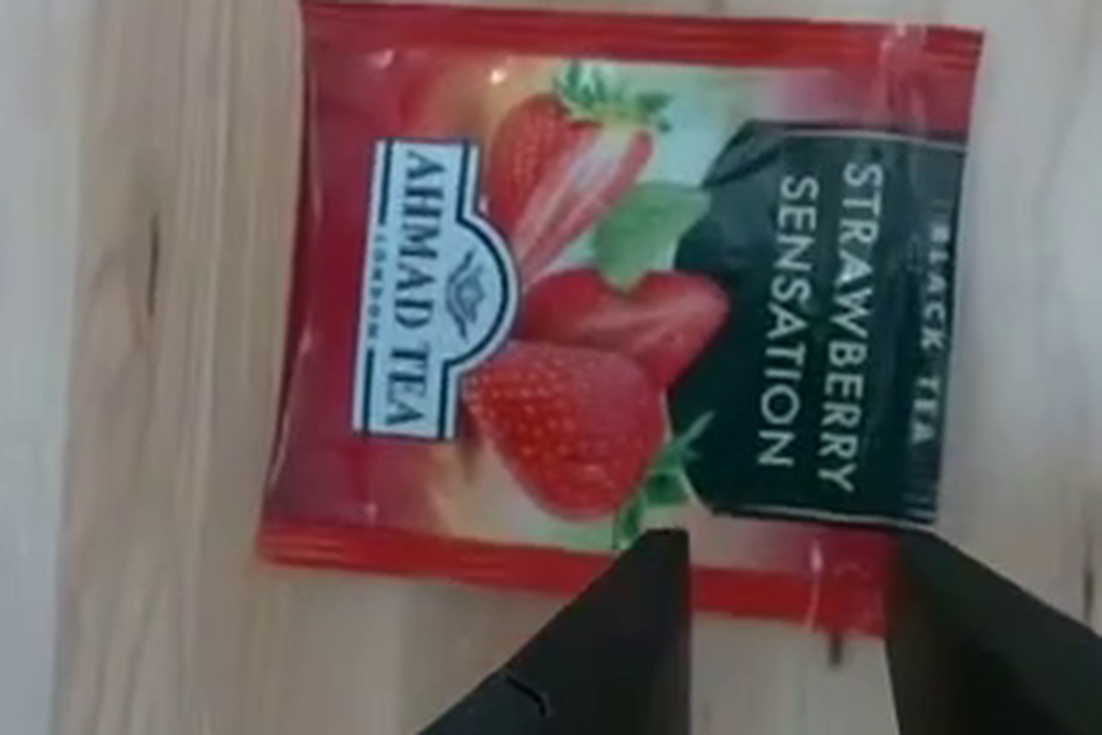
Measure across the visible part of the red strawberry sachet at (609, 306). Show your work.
True span ≈ 7.4 cm
Endpoints: (298, 282), (950, 333)
Span in the image = sqrt((950 - 298)^2 + (333 - 282)^2) = 654 px
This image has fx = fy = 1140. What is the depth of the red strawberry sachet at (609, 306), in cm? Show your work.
Depth = focal length * true span / span in the image = 1140 * 7.4 / 654 = 12.9 cm
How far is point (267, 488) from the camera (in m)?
0.133
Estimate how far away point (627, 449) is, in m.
0.126
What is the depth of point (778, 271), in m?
0.124
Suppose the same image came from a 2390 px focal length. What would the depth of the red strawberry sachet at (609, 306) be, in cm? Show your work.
Depth = focal length * true span / span in the image = 2390 * 7.4 / 654 = 27.0 cm
